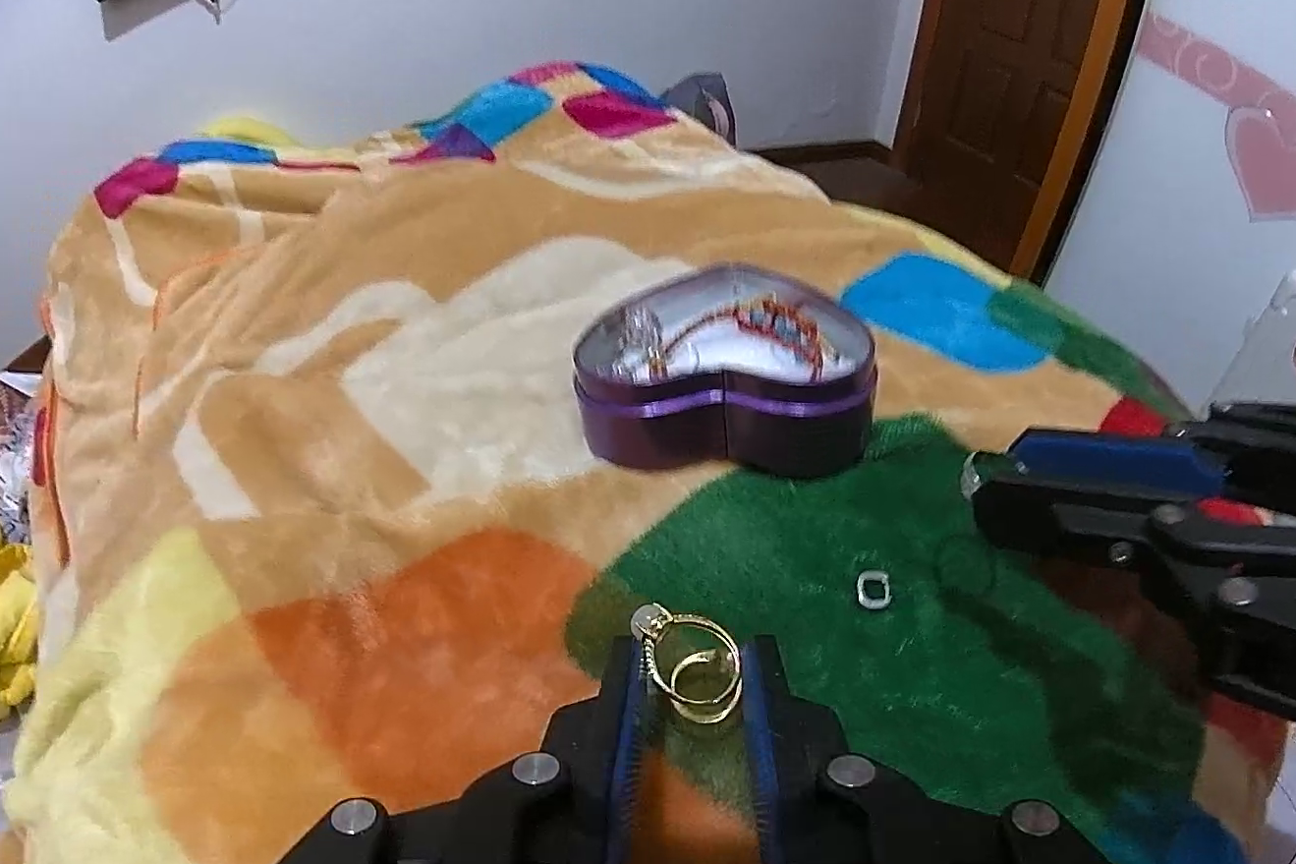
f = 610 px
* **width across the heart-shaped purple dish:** 9.9 cm
